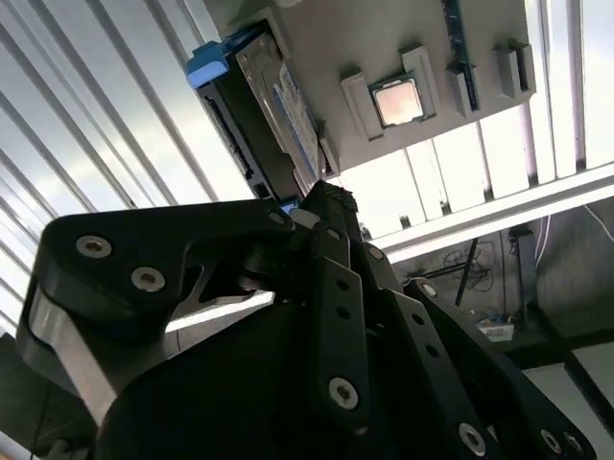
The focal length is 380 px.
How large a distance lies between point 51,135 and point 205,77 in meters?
0.264

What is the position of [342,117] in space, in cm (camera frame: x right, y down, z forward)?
(3.0, -9.0, 30.7)

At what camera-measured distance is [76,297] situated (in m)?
0.067

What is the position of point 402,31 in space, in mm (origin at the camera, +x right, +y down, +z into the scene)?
(70, -143, 274)

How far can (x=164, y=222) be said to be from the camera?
0.088 m

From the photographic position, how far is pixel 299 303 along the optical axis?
0.093m

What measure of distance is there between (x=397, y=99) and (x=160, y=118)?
19.7 cm

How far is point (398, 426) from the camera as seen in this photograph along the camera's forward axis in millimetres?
72

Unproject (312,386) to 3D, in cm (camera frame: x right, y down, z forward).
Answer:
(0.1, 2.6, 6.2)

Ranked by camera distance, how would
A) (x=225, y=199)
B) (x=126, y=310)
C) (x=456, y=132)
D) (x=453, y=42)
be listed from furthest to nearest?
1. (x=225, y=199)
2. (x=456, y=132)
3. (x=453, y=42)
4. (x=126, y=310)

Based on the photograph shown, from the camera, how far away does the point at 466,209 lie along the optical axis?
0.362 m

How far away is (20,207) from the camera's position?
374mm

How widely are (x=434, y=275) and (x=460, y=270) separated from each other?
0.361 feet

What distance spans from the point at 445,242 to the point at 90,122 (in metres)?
0.347

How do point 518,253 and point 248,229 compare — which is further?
point 518,253

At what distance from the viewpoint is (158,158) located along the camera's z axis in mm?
343

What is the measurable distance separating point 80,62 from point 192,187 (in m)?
0.132

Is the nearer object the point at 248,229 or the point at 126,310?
the point at 126,310

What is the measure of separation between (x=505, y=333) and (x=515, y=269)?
32.3 centimetres

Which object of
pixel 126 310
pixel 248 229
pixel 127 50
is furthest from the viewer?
pixel 127 50

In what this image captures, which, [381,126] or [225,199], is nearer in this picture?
[381,126]

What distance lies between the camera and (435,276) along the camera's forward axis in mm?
1409

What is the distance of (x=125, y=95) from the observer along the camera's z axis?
31.3 cm
